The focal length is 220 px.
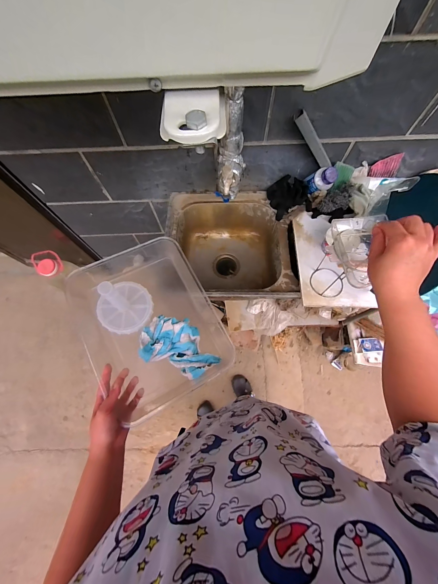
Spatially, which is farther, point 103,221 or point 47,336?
point 47,336

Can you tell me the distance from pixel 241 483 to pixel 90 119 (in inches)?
31.62

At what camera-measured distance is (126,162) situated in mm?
667

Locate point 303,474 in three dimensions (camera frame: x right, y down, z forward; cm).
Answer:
(8.3, 18.0, 21.8)

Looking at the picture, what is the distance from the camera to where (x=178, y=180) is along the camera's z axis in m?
0.74

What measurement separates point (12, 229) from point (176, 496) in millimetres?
1555

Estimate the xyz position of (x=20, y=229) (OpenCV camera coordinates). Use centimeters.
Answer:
(-110.7, -34.7, 122.9)

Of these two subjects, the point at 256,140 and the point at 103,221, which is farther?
the point at 103,221

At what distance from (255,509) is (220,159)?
73.6 cm

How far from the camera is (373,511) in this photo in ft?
0.58

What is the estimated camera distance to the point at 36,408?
3.300 ft

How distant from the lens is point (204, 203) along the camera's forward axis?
2.649ft

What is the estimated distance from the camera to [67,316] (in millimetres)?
1287

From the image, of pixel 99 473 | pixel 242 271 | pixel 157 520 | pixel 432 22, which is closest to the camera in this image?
pixel 157 520

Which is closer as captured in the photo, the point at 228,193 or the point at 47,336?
the point at 228,193

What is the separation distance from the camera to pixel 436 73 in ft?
1.60

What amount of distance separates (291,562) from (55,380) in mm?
1482

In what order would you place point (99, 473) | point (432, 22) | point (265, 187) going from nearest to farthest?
1. point (99, 473)
2. point (432, 22)
3. point (265, 187)

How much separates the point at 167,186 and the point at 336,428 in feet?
4.34

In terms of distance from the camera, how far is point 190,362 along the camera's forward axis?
0.48m

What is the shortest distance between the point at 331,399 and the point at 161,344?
1.06 meters

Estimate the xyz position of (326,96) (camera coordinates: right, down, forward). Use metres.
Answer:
(0.253, -0.459, 0.516)

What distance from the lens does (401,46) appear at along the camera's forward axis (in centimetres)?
44.6
